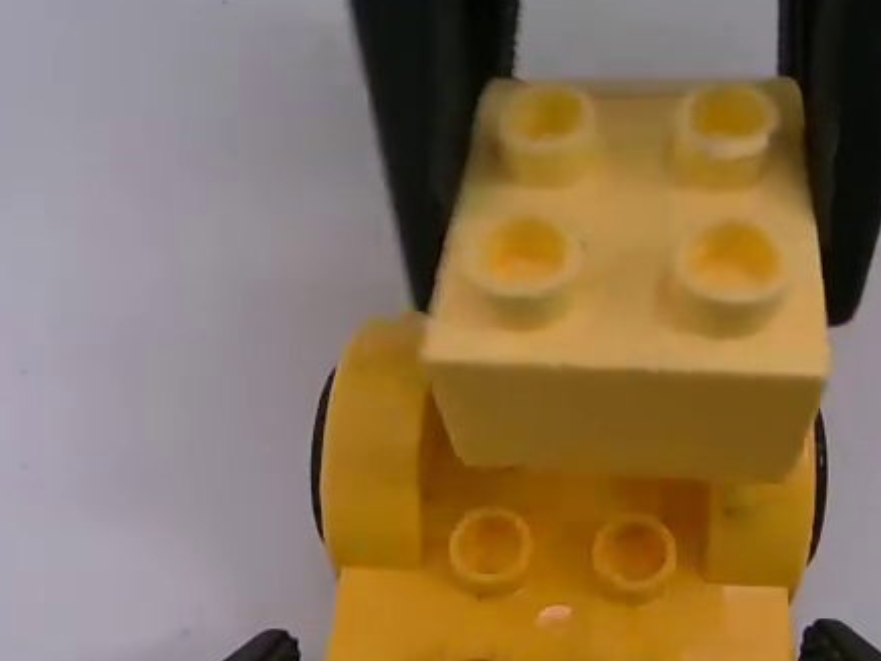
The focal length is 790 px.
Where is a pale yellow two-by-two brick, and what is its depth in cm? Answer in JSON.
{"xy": [627, 376], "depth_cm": 6.2}
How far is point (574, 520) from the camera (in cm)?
9.2
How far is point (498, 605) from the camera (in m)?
0.088
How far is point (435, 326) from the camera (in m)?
0.064
